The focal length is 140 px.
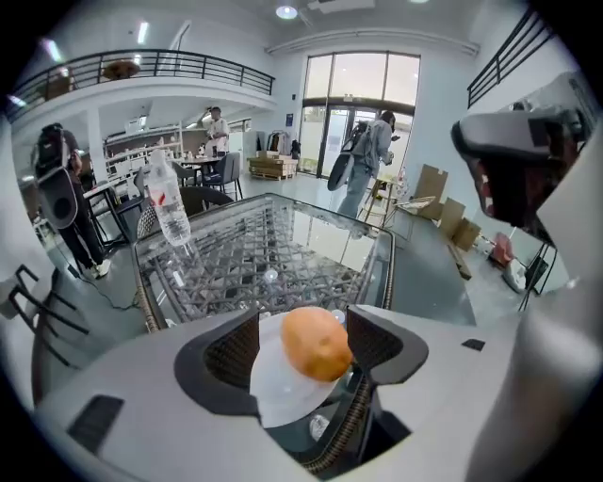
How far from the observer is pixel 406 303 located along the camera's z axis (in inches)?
40.20

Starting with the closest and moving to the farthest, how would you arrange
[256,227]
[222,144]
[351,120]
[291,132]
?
[256,227]
[222,144]
[351,120]
[291,132]

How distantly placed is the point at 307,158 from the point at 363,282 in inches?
182.83

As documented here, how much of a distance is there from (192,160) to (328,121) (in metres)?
3.63

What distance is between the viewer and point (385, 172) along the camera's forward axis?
3.16 m

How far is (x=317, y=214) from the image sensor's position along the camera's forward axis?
1.793 ft

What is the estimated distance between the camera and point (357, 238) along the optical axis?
432 millimetres

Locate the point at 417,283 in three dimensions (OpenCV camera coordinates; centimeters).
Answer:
(119.3, 45.9, 119.7)

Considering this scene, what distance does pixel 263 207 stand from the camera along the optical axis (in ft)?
1.80

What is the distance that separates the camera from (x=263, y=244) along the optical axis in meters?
0.36

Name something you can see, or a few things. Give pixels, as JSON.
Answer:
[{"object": "round orange food", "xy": [316, 344]}]

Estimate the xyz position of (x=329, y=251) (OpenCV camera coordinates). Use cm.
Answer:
(7.1, 3.2, 36.7)

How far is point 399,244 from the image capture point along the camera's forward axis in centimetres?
175.0

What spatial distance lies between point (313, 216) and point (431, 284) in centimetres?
162.2

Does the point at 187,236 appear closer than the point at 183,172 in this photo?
Yes

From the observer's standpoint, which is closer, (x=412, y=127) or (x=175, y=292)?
(x=175, y=292)

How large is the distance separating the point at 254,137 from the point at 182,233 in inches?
201.88

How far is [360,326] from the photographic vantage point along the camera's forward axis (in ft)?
0.23
